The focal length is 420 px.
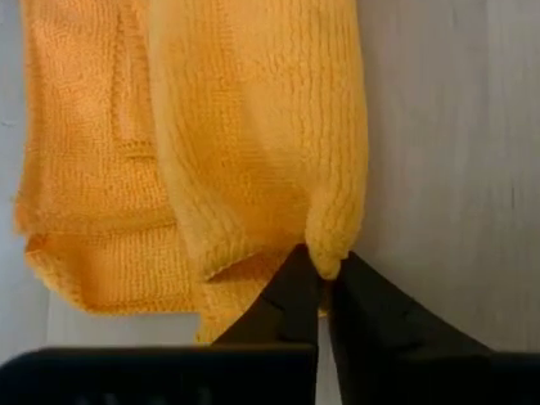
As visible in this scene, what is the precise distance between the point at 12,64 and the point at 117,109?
55 millimetres

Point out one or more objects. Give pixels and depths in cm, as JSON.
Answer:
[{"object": "roll", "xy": [86, 154], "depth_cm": 13.5}]

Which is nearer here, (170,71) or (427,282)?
(427,282)

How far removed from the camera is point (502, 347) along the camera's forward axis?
0.09 m

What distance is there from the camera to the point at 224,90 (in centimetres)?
11.5

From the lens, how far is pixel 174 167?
0.372ft

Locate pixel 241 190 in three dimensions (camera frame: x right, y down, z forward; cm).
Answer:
(-0.8, -0.3, 11.2)

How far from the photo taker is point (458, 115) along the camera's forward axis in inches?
3.68

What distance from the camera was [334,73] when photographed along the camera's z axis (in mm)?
102

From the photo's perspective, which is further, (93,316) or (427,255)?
(93,316)

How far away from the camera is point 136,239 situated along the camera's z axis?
0.417 feet

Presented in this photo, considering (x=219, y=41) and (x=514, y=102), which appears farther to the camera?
(x=219, y=41)

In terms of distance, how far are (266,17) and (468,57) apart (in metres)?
0.05

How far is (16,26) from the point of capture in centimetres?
15.6

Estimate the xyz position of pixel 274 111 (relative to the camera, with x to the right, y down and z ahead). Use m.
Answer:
(0.001, -0.023, 0.106)

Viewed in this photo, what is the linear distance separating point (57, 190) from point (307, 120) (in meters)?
0.09

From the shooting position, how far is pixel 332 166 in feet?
0.33
